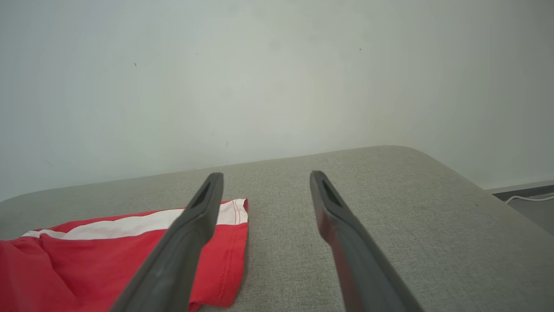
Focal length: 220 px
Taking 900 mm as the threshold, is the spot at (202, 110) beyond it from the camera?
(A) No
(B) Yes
(A) No
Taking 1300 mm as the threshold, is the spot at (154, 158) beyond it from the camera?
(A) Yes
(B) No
(B) No
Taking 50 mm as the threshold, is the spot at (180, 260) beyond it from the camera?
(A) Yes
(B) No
(A) Yes
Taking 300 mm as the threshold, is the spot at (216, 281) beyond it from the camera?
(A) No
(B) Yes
(A) No
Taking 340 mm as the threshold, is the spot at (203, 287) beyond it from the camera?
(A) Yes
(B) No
(B) No
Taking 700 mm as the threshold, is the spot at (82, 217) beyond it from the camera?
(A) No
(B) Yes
(A) No
